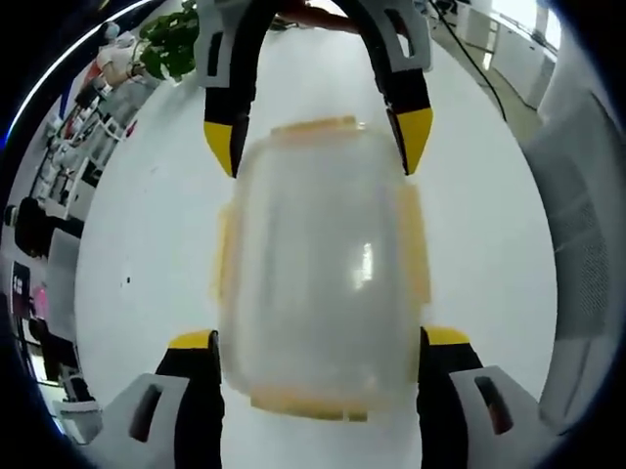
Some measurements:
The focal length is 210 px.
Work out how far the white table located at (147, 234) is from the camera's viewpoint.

24.7cm

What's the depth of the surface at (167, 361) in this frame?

5.7cm

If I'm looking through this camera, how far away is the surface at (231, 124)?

10.4cm

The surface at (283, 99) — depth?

26.3cm

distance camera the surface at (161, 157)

30.4cm

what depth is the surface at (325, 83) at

25.7cm

